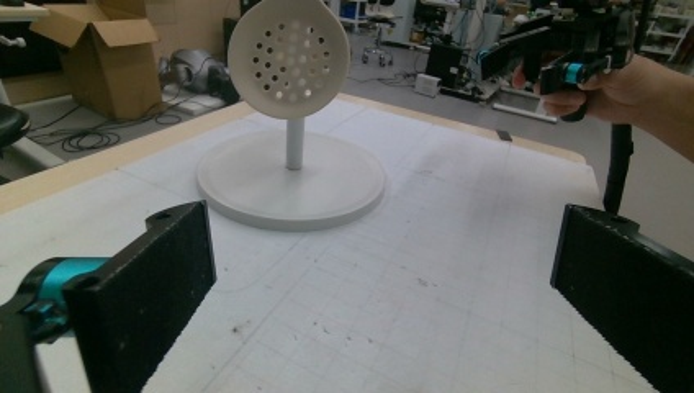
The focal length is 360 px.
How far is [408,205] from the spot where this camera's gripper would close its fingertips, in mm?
277

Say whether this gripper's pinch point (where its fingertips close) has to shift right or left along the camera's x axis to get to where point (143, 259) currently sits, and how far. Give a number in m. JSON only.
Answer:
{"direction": "left", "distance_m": 0.048}

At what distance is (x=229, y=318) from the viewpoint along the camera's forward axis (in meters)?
0.241

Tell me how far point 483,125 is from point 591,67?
97.58 inches

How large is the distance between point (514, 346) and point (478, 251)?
0.100 meters

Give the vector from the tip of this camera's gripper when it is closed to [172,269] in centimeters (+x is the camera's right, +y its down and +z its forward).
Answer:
(-4.7, 0.8, -3.7)

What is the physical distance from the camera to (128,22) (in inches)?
69.16

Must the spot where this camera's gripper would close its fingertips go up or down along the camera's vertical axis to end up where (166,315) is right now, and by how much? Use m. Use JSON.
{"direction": "down", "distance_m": 0.017}

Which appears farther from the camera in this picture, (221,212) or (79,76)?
(79,76)

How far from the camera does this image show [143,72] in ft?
6.411

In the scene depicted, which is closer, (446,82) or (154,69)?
(154,69)

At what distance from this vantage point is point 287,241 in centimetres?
31.4

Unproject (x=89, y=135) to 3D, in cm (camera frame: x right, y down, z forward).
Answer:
(-131.7, -31.3, 179.8)

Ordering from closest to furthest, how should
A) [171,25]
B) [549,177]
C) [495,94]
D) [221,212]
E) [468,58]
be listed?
1. [221,212]
2. [549,177]
3. [171,25]
4. [468,58]
5. [495,94]

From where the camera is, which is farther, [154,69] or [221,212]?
[154,69]

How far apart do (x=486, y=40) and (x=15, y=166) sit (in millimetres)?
3294

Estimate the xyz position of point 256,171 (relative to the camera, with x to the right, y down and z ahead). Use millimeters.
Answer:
(-100, -28, 390)

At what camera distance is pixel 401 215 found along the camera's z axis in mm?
367

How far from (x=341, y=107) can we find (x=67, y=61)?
2108mm

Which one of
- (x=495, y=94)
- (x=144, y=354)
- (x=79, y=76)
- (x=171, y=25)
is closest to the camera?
(x=144, y=354)

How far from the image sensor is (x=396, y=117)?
62.4 centimetres

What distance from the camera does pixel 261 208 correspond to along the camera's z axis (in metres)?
0.333

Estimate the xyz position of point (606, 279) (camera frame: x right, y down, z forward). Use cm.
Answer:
(5.8, 1.9, 7.9)

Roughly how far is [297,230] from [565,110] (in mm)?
301

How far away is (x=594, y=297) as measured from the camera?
0.083m

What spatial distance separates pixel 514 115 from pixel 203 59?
2.400 metres

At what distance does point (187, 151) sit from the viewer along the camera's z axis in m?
0.439
